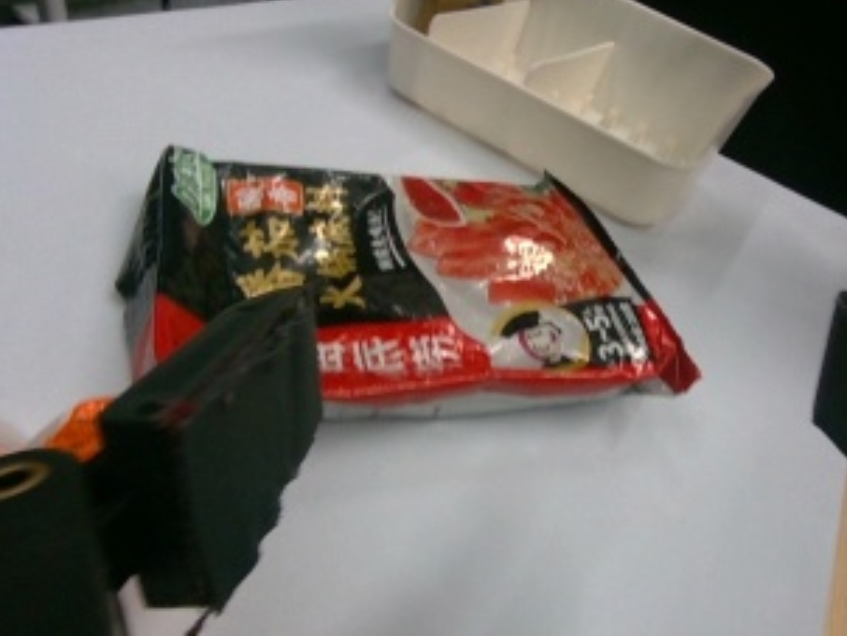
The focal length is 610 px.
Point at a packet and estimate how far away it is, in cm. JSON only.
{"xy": [410, 281], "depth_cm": 25.0}
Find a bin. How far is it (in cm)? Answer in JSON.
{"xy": [593, 144], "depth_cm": 35.7}
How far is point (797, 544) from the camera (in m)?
0.237
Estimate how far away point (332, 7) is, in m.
0.509
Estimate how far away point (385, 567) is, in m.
0.185
